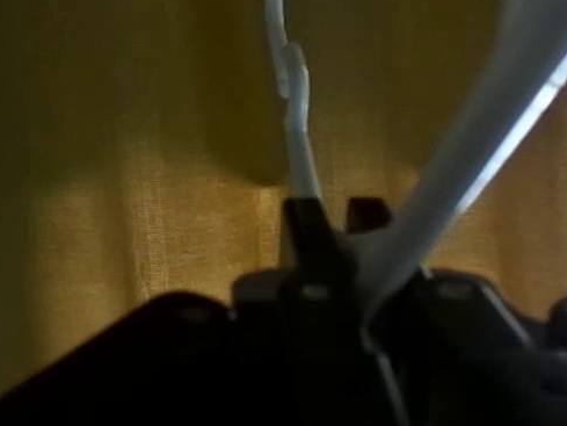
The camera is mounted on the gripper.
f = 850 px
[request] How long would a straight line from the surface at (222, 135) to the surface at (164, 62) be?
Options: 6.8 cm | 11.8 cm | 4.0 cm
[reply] 11.8 cm
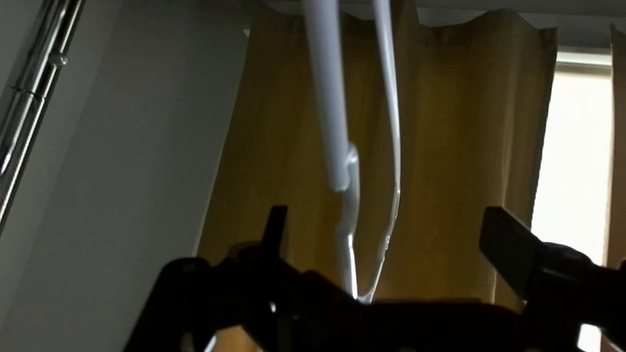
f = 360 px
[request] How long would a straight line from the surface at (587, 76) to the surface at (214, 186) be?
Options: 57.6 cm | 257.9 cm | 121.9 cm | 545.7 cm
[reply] 121.9 cm
